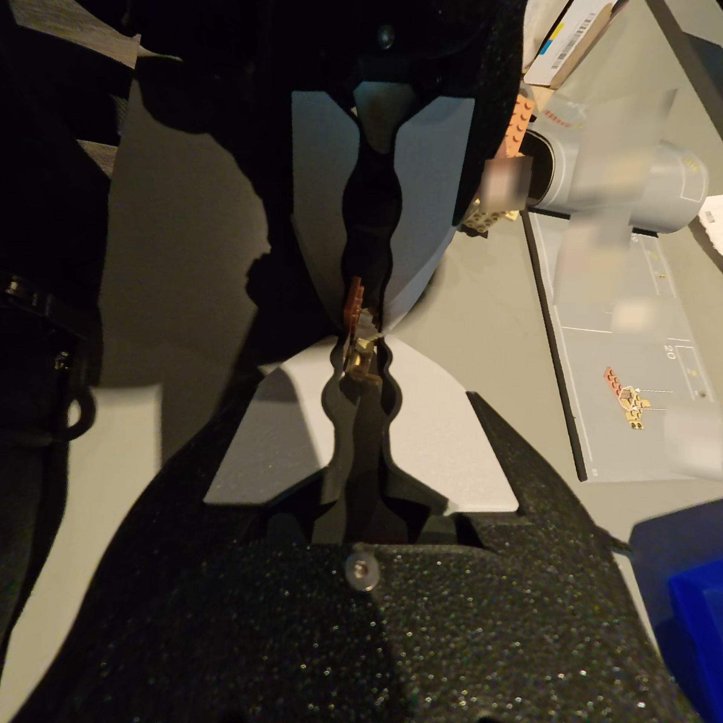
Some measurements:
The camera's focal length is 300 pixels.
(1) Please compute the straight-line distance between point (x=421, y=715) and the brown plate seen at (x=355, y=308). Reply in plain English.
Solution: The actual distance between point (x=421, y=715) and the brown plate seen at (x=355, y=308) is close to 0.112 metres.
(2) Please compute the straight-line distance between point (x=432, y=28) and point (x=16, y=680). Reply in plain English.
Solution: The actual distance between point (x=432, y=28) and point (x=16, y=680) is close to 0.250 metres.
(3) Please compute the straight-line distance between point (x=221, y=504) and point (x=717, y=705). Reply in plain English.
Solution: The actual distance between point (x=221, y=504) and point (x=717, y=705) is close to 0.244 metres.
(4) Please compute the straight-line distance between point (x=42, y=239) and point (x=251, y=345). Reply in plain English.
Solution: The actual distance between point (x=42, y=239) and point (x=251, y=345) is close to 0.083 metres.
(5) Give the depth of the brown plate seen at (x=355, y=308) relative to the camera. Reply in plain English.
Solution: Along the camera's viewing axis, the brown plate seen at (x=355, y=308) is 0.127 metres out.
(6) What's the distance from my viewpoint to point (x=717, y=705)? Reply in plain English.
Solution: Point (x=717, y=705) lies at roughly 0.140 metres from the camera.
